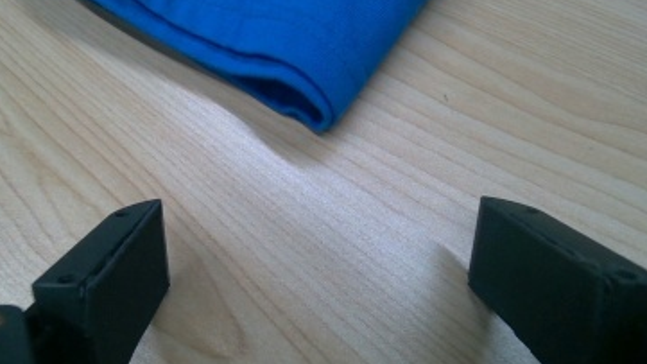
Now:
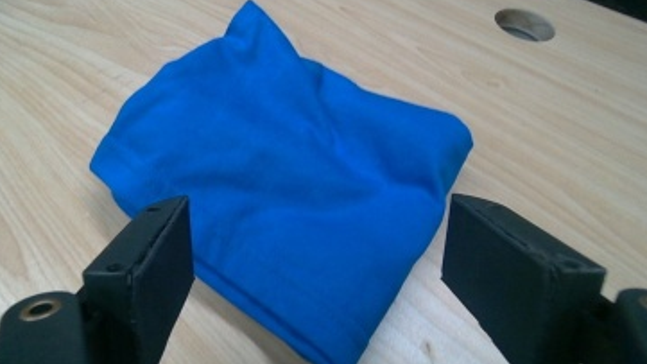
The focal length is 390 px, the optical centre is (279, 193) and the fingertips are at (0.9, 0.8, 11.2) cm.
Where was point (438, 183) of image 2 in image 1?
out of view
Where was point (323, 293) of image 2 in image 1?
[300, 14]
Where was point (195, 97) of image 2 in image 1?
out of view
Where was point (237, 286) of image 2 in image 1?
[191, 32]
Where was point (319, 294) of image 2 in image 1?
[295, 17]
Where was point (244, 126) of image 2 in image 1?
out of view
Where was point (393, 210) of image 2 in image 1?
out of view
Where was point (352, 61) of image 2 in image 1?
out of view
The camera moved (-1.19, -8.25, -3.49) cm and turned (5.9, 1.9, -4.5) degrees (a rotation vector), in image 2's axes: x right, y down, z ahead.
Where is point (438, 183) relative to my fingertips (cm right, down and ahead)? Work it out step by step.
Match in image 1: out of view, so can't triangulate
Depth ~ 19.5 cm
Right of the camera = (x - centre x) * depth / focal length = (438 - 279) * 19.5 / 390 = 8.0 cm
Down from the camera = (y - centre y) * depth / focal length = (183 - 193) * 19.5 / 390 = -0.5 cm
From the fingertips = (right, down, depth) - fingertips = (8.0, -0.5, 19.5) - (0.9, 0.8, 11.2) = (7.1, -1.3, 8.3) cm
Between the fingers? no
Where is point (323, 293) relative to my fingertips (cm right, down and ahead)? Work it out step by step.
Match in image 1: (300, 14)
Lens distortion: small
Without the rotation = (300, 14) rotated by (-5.9, -1.9, 4.5) degrees = (298, 62)
Disparity in y = 62 - 293 = -231 px
Pixels from centre = 62 - 193 = -131 px
Depth = (focal length * move down - pixels from centre * move ahead) / disparity = (390 * (-8.25) - (-131) * (-3.49)) / (-231) = (-3217.5 - 457.19) / (-231) = -3674.69 / (-231) = 15.9 cm
Right of the camera = (x - centre x) * depth / focal length = (323 - 279) * 15.9 / 390 = 1.8 cm
Down from the camera = (y - centre y) * depth / focal length = (293 - 193) * 15.9 / 390 = 4.1 cm
From the fingertips = (right, down, depth) - fingertips = (1.8, 4.1, 15.9) - (0.9, 0.8, 11.2) = (0.9, 3.3, 4.7) cm
Between the fingers? no
